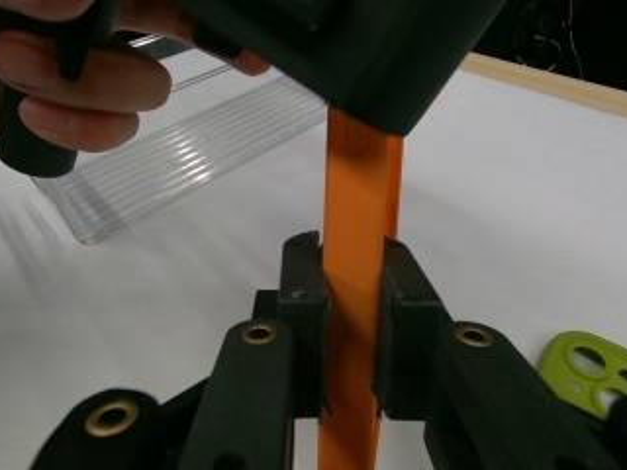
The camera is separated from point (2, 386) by 7.7 in.
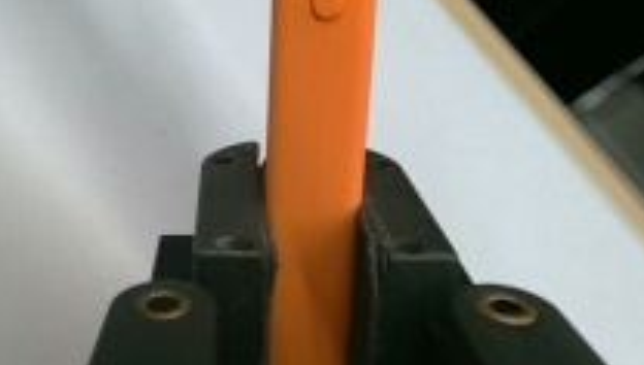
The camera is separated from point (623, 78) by 54.1 in.
